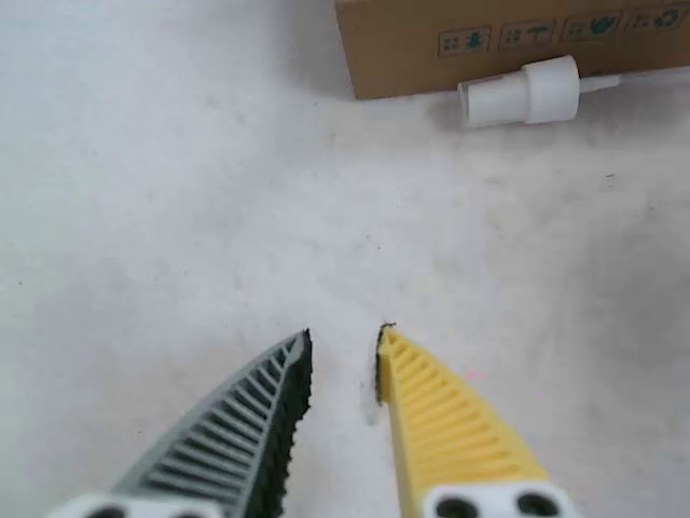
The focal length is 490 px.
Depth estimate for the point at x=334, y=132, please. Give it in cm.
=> 21.3
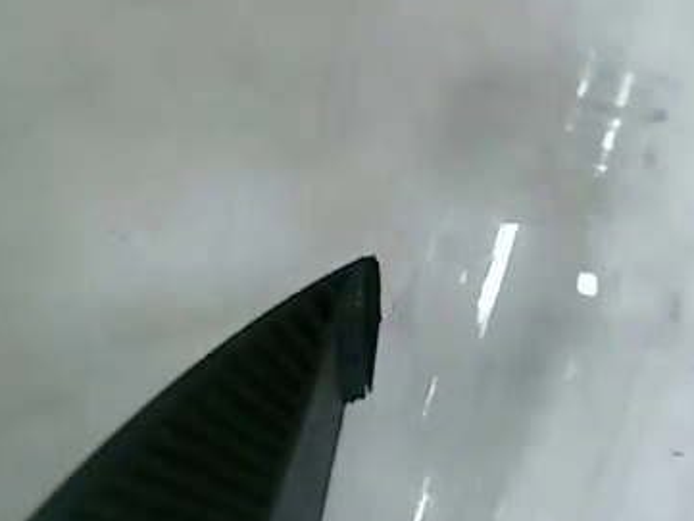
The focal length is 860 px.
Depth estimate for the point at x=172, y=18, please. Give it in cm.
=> 14.6
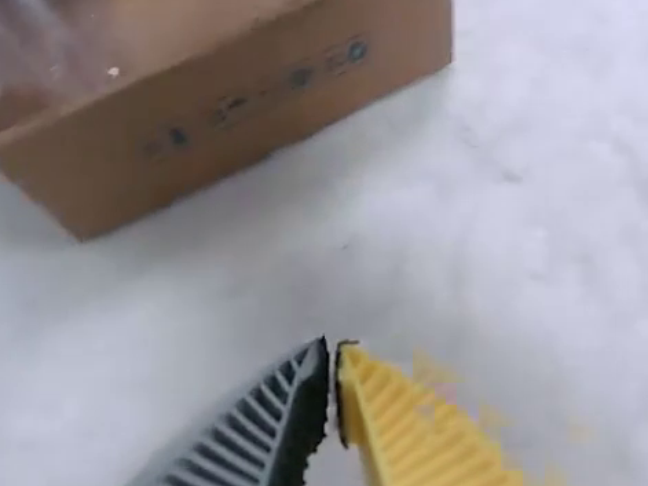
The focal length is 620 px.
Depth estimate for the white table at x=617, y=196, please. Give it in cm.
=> 19.7
